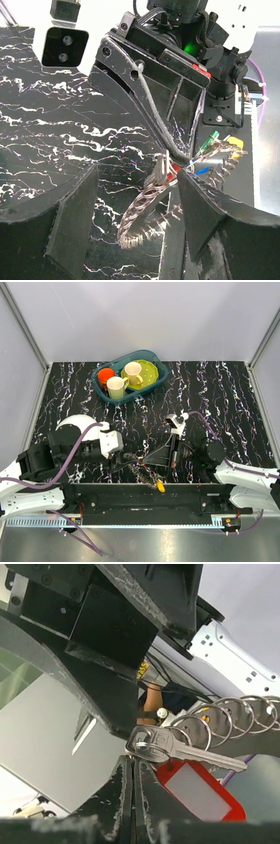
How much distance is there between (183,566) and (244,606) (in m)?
0.555

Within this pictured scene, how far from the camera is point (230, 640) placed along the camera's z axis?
0.493m

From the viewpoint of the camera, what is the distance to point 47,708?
2480 mm

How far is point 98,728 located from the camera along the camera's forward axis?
2.590 metres

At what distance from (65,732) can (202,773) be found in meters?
2.367

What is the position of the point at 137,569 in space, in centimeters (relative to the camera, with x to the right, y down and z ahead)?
(-0.1, -5.9, 14.5)

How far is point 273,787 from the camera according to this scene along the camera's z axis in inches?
23.35

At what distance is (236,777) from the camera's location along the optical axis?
2.421 feet

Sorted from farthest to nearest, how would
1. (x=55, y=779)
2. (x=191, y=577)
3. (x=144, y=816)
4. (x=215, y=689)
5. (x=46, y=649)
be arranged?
(x=55, y=779)
(x=215, y=689)
(x=46, y=649)
(x=191, y=577)
(x=144, y=816)

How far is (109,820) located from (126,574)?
10.1 centimetres

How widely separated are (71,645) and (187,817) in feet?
0.486

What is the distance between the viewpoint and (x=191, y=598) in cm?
14.7

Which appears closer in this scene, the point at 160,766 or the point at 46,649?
the point at 160,766

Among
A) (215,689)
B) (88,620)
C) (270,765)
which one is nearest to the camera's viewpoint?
(88,620)

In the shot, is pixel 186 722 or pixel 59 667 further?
pixel 59 667

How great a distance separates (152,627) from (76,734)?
0.820m

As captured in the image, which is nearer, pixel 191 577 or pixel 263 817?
pixel 191 577

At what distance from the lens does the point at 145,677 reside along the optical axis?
0.820m

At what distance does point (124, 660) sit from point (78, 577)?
0.057m

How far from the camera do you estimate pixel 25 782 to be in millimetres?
2083

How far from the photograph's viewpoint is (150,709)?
1444mm

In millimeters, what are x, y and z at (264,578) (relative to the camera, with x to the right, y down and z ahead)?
(237, -238, 632)

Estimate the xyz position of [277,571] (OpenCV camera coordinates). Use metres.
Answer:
(0.256, -0.245, 0.617)
